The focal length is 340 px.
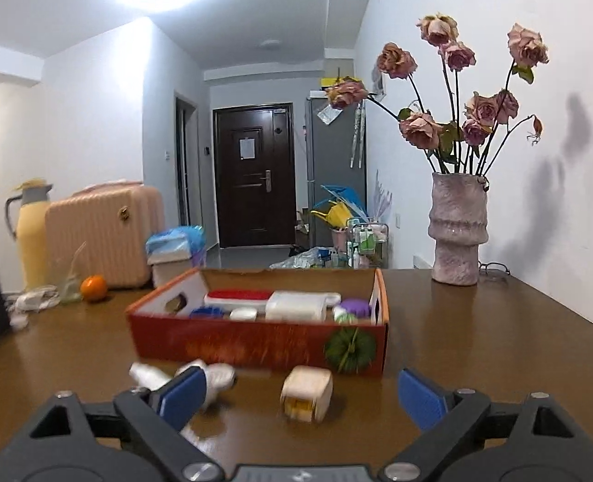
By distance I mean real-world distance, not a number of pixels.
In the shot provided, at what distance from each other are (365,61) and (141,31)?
2.11 meters

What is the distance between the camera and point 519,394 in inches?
11.29

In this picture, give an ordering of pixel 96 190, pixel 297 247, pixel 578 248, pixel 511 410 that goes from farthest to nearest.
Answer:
1. pixel 297 247
2. pixel 96 190
3. pixel 578 248
4. pixel 511 410

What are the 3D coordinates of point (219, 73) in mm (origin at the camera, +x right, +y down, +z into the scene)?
(-1105, -2474, 4478)

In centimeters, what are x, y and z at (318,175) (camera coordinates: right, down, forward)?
(20.6, -62.3, 322.0)

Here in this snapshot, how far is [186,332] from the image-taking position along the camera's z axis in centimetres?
37.8

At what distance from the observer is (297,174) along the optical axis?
496.8cm

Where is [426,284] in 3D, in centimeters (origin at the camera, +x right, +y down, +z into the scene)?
(27.7, 8.8, 68.7)

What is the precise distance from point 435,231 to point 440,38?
0.40 metres

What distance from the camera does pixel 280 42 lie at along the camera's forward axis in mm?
3688

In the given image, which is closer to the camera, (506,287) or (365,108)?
(506,287)

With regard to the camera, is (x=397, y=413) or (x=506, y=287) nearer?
(x=397, y=413)

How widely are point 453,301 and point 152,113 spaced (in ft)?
10.46

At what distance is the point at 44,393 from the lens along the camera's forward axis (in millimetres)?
311

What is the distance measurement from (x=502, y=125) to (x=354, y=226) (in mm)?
1574

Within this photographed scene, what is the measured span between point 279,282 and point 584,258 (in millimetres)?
580

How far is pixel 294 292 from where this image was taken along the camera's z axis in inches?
22.70

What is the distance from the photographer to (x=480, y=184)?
0.62 meters

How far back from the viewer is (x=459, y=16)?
0.89 meters

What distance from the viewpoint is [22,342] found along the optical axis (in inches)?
17.60

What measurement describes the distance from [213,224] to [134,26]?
3.07 meters

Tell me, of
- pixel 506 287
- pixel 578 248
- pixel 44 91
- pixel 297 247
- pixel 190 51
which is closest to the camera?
pixel 578 248

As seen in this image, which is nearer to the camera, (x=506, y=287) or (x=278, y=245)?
(x=506, y=287)
